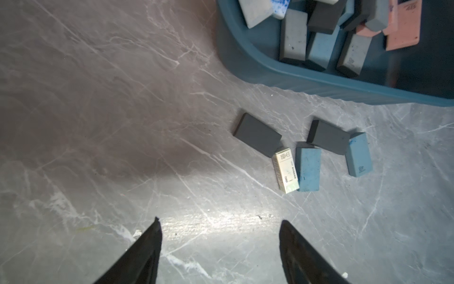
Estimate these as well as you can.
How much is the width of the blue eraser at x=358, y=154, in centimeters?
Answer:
around 2.8 centimeters
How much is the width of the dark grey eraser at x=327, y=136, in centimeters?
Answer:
around 2.6 centimeters
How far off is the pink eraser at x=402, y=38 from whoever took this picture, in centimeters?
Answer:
around 17.9 centimeters
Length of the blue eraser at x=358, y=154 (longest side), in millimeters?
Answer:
around 46 millimeters
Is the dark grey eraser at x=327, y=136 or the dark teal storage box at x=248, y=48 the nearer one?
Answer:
the dark teal storage box
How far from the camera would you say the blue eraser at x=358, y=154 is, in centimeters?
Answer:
around 18.2 centimeters
